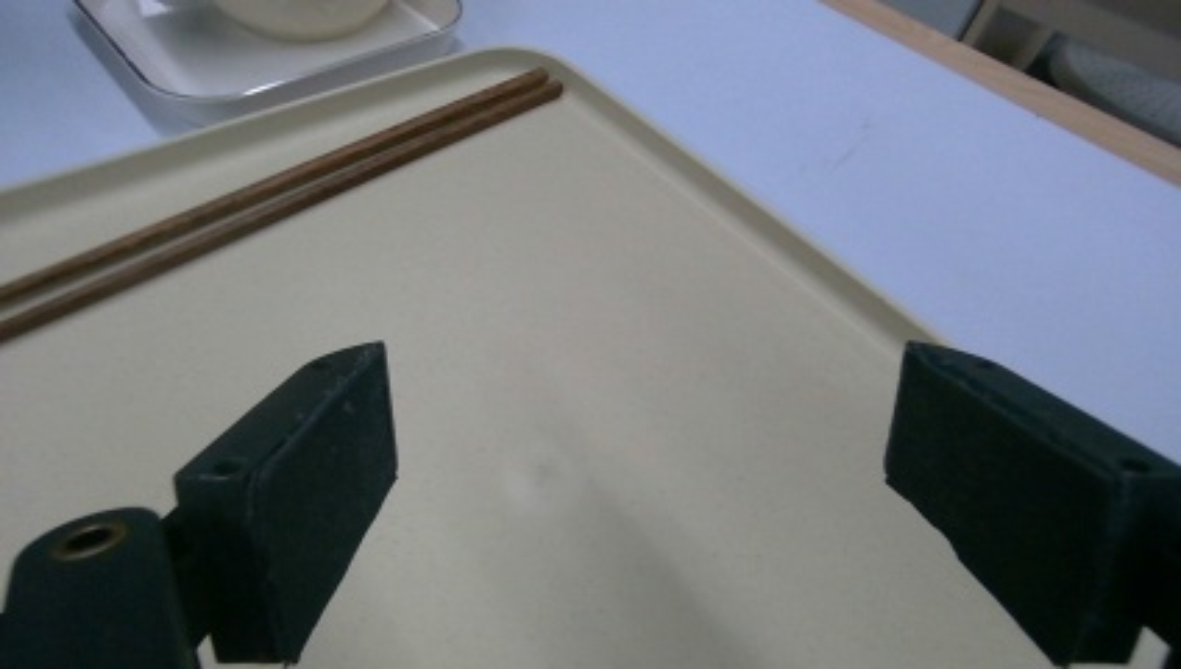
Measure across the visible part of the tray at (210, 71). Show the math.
Real size: about 14.1 cm
Opposite edges: (107, 62), (419, 62)
Apparent size = 419 - 107 = 312 px
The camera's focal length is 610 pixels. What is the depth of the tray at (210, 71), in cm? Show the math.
Distance = focal length * real size / apparent size = 610 * 14.1 / 312 = 27.6 cm
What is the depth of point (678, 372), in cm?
20.1
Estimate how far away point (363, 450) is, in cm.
8.3
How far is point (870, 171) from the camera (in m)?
0.284
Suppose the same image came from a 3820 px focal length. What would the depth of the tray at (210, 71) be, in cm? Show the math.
Distance = focal length * real size / apparent size = 3820 * 14.1 / 312 = 172.6 cm
